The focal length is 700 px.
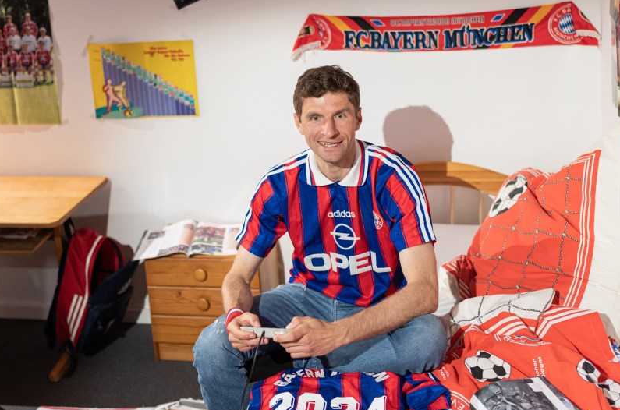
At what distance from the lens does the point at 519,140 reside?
2.89 m

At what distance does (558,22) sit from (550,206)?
81 centimetres

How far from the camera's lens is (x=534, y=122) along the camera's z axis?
2863 millimetres

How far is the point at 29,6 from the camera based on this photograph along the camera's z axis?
3030 mm

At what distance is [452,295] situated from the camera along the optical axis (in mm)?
2389

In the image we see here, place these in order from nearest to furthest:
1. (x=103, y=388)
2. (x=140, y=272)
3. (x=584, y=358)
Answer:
(x=584, y=358) → (x=103, y=388) → (x=140, y=272)

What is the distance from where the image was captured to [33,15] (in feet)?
9.97

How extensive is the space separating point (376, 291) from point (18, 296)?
2.11 metres

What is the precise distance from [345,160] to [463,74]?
1029mm

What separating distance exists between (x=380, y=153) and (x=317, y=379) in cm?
72

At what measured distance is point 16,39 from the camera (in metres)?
3.08

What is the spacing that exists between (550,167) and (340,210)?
1208mm

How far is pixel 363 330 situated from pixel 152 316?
1359 mm

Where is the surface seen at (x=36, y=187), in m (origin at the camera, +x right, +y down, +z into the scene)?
(-1.22, -0.08, 3.08)

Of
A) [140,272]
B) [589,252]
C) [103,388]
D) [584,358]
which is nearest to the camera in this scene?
[584,358]

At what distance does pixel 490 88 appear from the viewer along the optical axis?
286 centimetres

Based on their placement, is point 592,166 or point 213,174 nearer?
point 592,166

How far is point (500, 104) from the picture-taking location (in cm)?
287

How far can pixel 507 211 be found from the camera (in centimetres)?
248

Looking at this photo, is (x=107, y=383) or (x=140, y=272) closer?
(x=107, y=383)

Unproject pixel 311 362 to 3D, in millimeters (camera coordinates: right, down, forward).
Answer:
(4, 454, 2008)

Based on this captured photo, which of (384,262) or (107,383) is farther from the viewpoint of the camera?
(107,383)

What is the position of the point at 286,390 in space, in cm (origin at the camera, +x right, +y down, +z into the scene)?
(-6, 47, 177)
